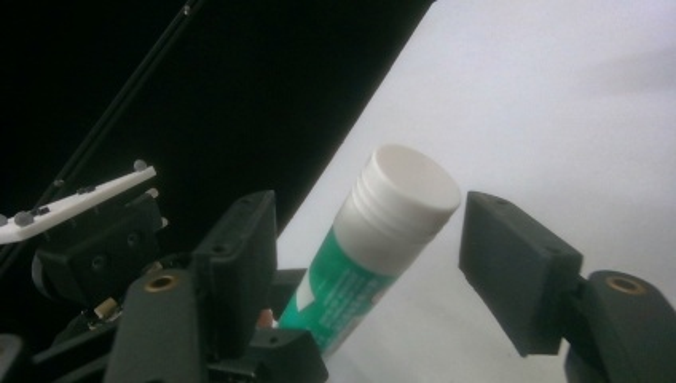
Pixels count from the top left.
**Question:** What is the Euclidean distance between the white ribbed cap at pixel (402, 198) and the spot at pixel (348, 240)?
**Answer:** 2.0cm

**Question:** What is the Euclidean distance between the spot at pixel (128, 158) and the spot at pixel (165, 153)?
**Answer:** 10.4cm

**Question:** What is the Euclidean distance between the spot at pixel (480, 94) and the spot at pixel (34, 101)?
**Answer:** 118.4cm

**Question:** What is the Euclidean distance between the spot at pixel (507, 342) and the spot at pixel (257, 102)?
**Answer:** 109.1cm

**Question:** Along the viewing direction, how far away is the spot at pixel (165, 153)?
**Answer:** 108.4cm

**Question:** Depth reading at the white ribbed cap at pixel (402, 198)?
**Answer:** 8.7cm

